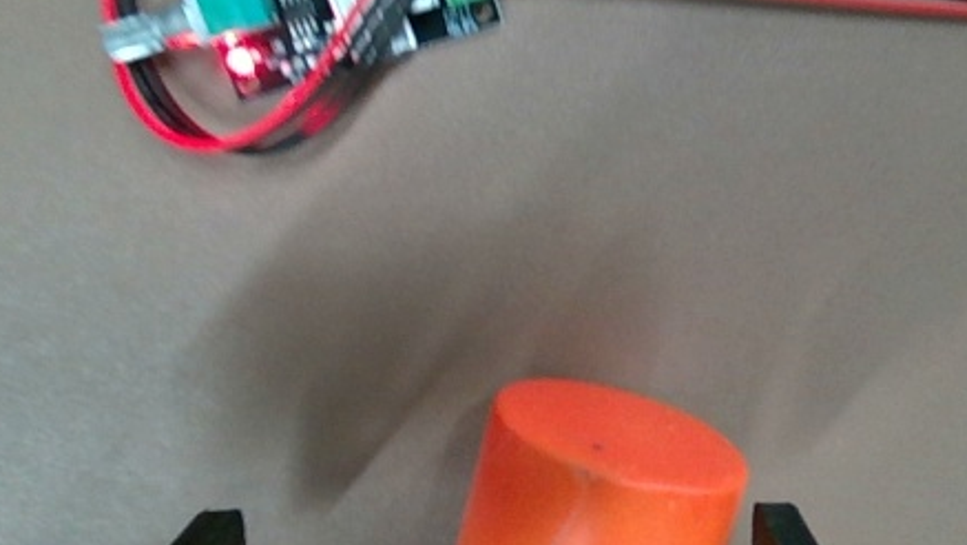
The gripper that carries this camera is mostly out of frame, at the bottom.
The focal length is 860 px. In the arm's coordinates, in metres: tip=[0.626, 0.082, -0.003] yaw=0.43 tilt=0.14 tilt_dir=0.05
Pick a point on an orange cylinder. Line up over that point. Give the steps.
Orange cylinder: pixel (607, 492)
Where the gripper would land: (504, 527)
Gap right in the image ≈ 0.015 m
Gap up in the image ≈ 0.023 m
Image right, in the arm's axes = (cos(yaw), sin(yaw)) = (cos(0.43), sin(0.43)) = (0.909, 0.417)
Image up, in the arm's axes = (-sin(yaw), cos(yaw)) = (-0.417, 0.909)
Move = gap right × image right + gap up × image up = 0.015 × (0.909, 0.417) + 0.023 × (-0.417, 0.909) = (0.004, 0.027) m
Target = tip + move = (0.626, 0.082) + (0.004, 0.027) = (0.630, 0.109) m
Length of the move = √(0.004² + 0.027²) = 0.027 m
Already lined up (within 0.02 m)? 0.027 ≥ 0.02, so no
